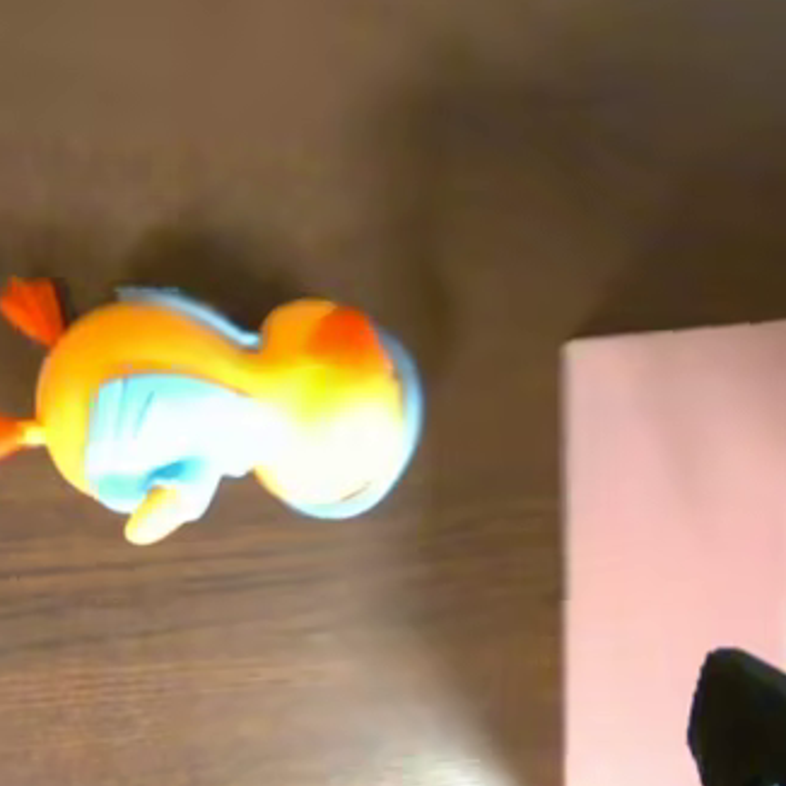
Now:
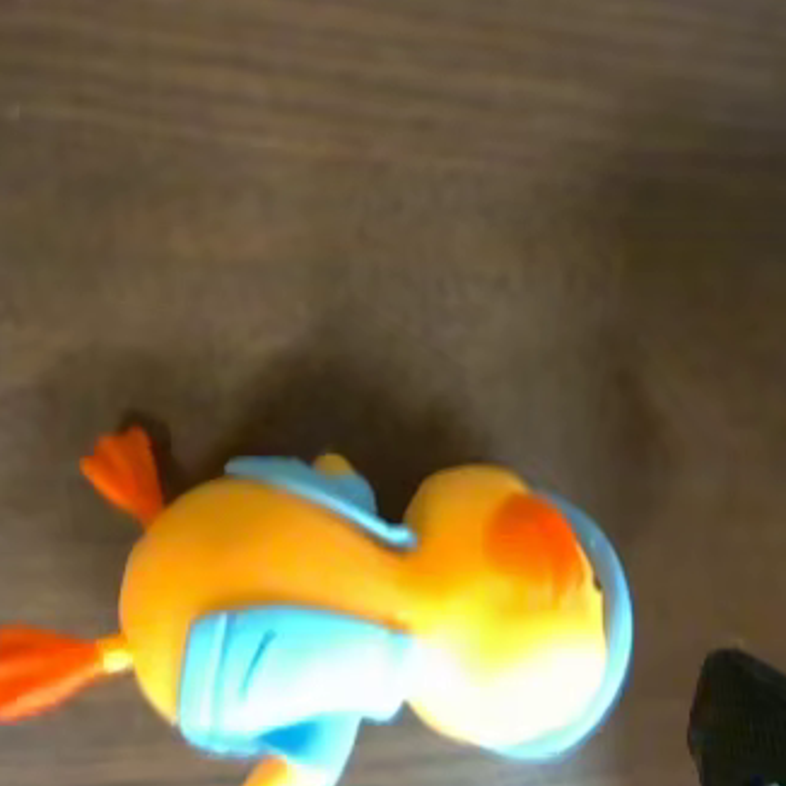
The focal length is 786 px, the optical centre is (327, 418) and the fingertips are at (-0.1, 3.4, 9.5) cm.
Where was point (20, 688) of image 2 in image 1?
out of view
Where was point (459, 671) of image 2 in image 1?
[293, 426]
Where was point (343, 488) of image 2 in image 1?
[207, 307]
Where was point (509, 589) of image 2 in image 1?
[330, 371]
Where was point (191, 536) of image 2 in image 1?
[92, 336]
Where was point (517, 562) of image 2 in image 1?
[334, 350]
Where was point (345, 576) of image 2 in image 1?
[210, 360]
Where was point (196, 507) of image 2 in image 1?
[95, 318]
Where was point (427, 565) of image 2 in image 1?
[270, 358]
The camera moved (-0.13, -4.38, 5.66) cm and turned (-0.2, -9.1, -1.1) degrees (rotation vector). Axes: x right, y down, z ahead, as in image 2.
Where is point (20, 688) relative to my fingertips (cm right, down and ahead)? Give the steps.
Same point in image 1: out of view, so can't triangulate
Depth ≈ 14.0 cm
Right of the camera = (x - centre x) * depth / focal length = (20 - 327) * 14.0 / 786 = -5.5 cm
Down from the camera = (y - centre y) * depth / focal length = (688 - 418) * 14.0 / 786 = 4.8 cm
From the fingertips = (right, down, depth) - fingertips = (-5.5, 4.8, 14.0) - (-0.1, 3.4, 9.5) = (-5.4, 1.4, 4.5) cm
Between the fingers? no
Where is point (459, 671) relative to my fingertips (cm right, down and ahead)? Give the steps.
Same point in image 1: (293, 426)
Lens distortion: small
With the camera's turn undone = (293, 426) rotated by (0.2, 9.1, 1.1) degrees = (418, 424)
Shift in y = 424 - 671 = -247 px
Pixels from centre = 424 - 418 = 6 px
Depth = (focal length * move down - pixels from centre * move ahead) / shift = (786 * (-4.38) - 6 * 5.66) / (-247) = (-3442.68 - 33.96) / (-247) = -3476.64 / (-247) = 14.1 cm
Right of the camera = (x - centre x) * depth / focal length = (459 - 327) * 14.1 / 786 = 2.4 cm
Down from the camera = (y - centre y) * depth / focal length = (671 - 418) * 14.1 / 786 = 4.5 cm
From the fingertips = (right, down, depth) - fingertips = (2.4, 4.5, 14.1) - (-0.1, 3.4, 9.5) = (2.5, 1.1, 4.6) cm
Between the fingers? no
